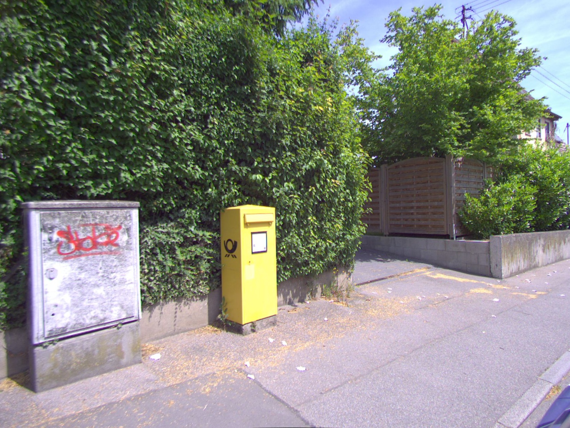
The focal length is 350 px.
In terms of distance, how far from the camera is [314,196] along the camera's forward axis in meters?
4.85

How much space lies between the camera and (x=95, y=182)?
3092mm

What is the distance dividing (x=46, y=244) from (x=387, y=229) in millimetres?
8687

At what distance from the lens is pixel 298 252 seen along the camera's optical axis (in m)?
4.79

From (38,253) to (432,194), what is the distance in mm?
8321

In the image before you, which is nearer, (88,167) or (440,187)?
(88,167)

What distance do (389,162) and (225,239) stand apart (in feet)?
24.8

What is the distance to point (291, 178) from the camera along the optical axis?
4.53 metres

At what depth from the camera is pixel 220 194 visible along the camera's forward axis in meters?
4.03

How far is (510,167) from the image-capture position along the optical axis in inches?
406

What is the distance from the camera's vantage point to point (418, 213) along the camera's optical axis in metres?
9.16

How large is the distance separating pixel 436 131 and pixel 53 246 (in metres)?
8.22

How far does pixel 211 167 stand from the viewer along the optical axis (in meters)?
3.91

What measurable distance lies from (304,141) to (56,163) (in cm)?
276

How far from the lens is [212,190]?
3.86 metres

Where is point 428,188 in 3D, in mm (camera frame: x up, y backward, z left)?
(633, -8901, -3648)

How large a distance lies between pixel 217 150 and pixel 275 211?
107 centimetres

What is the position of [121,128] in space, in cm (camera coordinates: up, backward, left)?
(70, -307, 140)

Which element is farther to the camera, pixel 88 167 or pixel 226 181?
pixel 226 181

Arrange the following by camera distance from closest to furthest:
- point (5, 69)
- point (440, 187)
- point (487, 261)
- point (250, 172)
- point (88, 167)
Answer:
1. point (5, 69)
2. point (88, 167)
3. point (250, 172)
4. point (487, 261)
5. point (440, 187)

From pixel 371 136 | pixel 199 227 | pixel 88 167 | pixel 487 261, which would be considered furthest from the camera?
pixel 371 136

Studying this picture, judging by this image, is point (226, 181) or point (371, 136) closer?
point (226, 181)

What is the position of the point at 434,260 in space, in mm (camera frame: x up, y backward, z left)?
(-1111, -8687, -3713)
